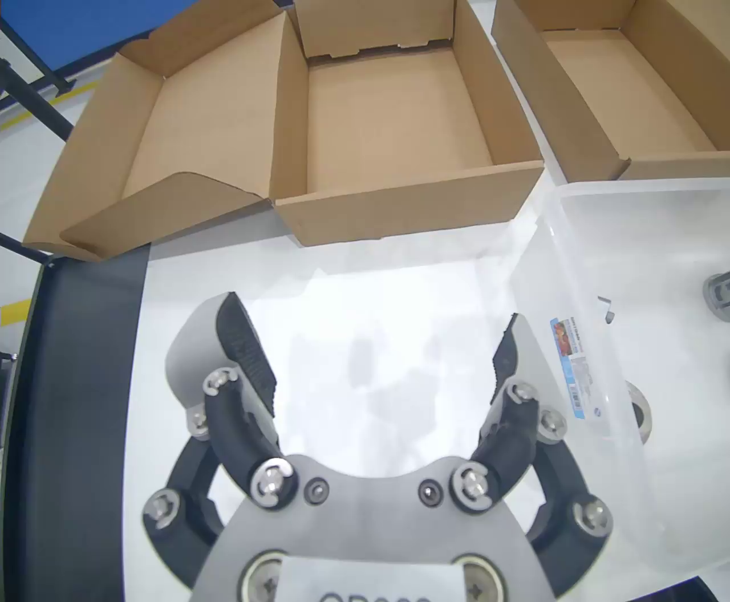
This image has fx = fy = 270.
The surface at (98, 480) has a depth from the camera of 0.223 m.
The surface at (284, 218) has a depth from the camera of 0.225 m.
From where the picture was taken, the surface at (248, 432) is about 0.070 m away.
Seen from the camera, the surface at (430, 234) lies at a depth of 0.257 m.
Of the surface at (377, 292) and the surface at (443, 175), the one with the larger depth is the surface at (377, 292).
